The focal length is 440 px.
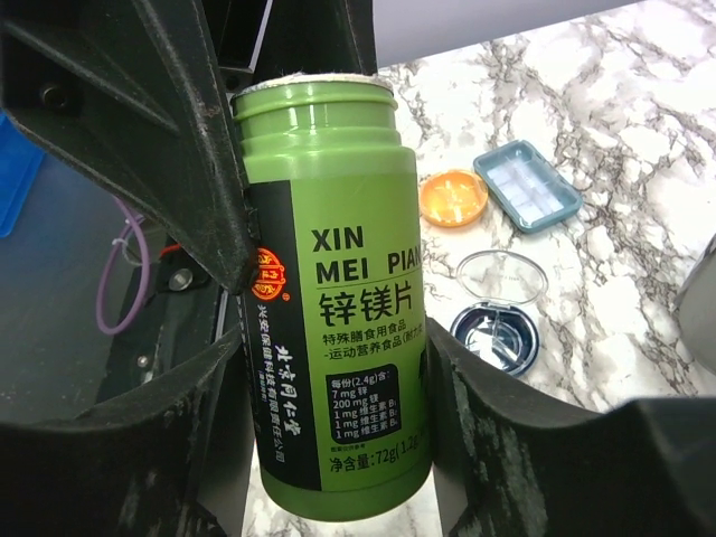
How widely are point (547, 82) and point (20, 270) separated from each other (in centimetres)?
75.6

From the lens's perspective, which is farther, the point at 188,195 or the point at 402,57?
the point at 402,57

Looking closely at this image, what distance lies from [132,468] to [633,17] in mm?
760

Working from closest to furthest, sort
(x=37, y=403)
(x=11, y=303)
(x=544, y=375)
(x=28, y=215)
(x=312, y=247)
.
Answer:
(x=312, y=247) → (x=544, y=375) → (x=37, y=403) → (x=11, y=303) → (x=28, y=215)

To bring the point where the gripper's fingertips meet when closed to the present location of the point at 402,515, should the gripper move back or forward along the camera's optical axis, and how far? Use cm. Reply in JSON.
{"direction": "forward", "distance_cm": 18.5}

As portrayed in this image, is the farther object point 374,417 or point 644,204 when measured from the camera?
point 644,204

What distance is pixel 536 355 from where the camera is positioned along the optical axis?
35.9 centimetres

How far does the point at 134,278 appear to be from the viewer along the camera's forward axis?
542 mm

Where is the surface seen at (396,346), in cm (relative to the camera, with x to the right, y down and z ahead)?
(0.9, 1.8, 10.5)

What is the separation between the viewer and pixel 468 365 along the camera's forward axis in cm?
10.0

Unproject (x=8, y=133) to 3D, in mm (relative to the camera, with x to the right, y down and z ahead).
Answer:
(-569, -221, 700)

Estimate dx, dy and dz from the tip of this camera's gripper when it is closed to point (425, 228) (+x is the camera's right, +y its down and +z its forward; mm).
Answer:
(76, -65, 329)

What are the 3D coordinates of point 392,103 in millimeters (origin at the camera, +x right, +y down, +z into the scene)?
(7, -40, 104)

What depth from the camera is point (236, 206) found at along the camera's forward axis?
0.092 meters

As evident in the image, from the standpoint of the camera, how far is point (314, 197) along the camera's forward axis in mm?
91

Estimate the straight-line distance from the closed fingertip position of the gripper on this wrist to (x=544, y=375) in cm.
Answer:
27.5

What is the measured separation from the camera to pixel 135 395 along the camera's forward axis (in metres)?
0.085

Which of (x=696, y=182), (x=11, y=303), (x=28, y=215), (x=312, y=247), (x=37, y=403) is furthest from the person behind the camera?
(x=28, y=215)

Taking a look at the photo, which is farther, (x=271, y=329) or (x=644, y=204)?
(x=644, y=204)

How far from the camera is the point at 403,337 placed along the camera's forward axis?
0.350 ft

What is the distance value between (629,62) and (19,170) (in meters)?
0.910

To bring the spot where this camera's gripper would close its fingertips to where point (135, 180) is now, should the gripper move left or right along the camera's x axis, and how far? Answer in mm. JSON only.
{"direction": "left", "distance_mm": 49}

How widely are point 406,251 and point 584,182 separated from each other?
0.429m

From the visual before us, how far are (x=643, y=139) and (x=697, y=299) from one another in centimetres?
23.6

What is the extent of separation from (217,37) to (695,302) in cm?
35.6

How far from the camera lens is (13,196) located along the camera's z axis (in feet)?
2.242

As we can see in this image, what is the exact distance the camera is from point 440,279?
0.439 metres
